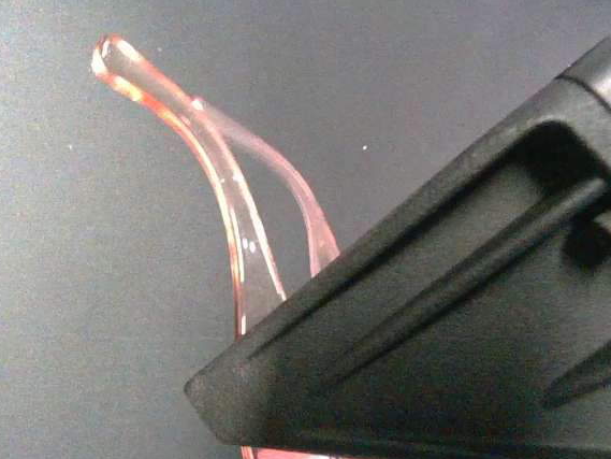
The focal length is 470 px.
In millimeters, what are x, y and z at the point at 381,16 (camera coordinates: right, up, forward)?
(61, 171, 367)

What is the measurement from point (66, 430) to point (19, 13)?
0.234m

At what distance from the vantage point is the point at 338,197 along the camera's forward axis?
0.351m

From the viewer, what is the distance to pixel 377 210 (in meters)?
0.368

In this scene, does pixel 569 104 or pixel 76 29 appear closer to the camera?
pixel 569 104

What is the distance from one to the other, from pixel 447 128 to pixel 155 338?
11.38 inches

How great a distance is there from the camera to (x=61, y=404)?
26.9cm

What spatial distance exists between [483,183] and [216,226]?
25.5 centimetres

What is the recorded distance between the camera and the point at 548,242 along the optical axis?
0.216 ft

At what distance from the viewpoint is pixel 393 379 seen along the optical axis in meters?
0.073

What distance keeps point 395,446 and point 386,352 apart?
1.5 cm

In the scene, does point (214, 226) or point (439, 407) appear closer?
point (439, 407)

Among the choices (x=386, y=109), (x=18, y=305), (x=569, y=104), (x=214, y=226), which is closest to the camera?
(x=569, y=104)

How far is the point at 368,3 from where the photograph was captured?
36.2 cm

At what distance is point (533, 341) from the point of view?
0.222 ft

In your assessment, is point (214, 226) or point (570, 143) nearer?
point (570, 143)

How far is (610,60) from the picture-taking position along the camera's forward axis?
60 mm

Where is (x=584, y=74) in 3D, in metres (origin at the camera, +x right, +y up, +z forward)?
(0.038, 0.021, 0.061)

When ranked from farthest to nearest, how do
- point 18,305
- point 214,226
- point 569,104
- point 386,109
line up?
1. point 386,109
2. point 214,226
3. point 18,305
4. point 569,104

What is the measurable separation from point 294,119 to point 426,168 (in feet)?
0.418

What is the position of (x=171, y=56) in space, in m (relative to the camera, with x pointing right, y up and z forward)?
(-0.084, 0.109, 0.293)

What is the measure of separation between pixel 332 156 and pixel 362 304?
282mm

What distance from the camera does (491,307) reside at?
6.9 cm
